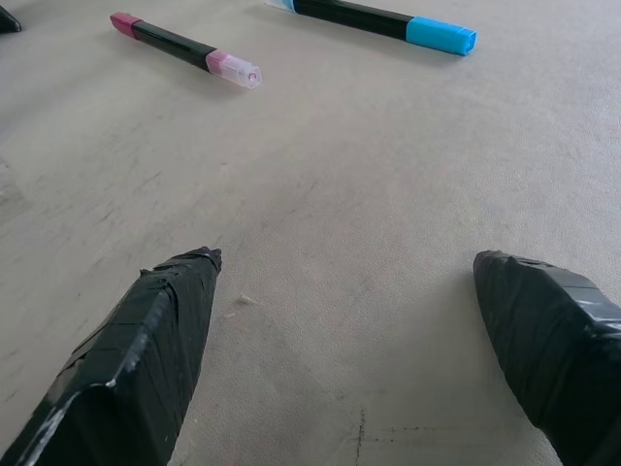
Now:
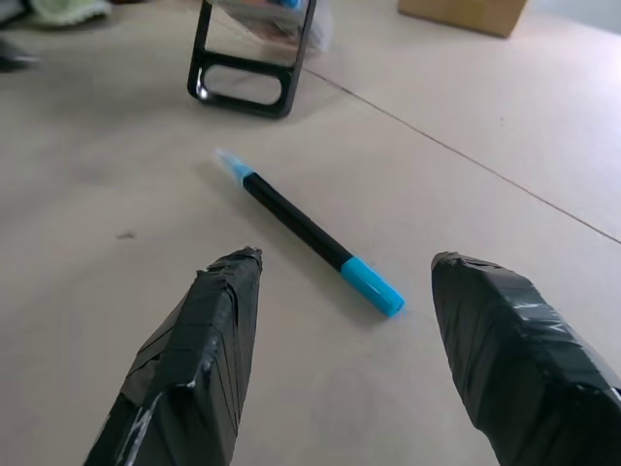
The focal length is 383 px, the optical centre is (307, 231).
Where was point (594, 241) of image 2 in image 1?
out of view
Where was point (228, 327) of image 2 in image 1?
on the gripper
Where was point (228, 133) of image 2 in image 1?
out of view
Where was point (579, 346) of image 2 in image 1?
on the gripper
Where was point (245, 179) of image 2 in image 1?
[295, 2]
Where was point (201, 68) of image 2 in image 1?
out of view
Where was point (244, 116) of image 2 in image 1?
out of view
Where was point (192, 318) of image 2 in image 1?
on the gripper
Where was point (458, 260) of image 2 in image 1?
on the gripper
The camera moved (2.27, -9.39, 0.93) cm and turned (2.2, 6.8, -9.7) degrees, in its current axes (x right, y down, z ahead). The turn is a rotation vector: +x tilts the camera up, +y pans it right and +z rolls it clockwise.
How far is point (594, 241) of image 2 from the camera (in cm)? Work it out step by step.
In image 1: out of view, so can't triangulate
Estimated depth: about 20.3 cm
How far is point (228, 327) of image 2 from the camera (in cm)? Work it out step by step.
In image 1: it moves with the camera, so can't triangulate
Estimated depth: about 6.8 cm
